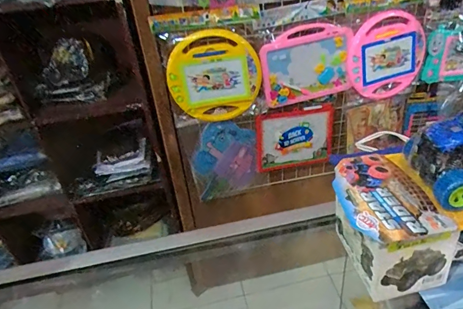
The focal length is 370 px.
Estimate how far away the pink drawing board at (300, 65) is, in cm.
119.9
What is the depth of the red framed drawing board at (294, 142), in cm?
134.7
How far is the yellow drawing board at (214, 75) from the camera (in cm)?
116.0
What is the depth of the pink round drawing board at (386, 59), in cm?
124.3
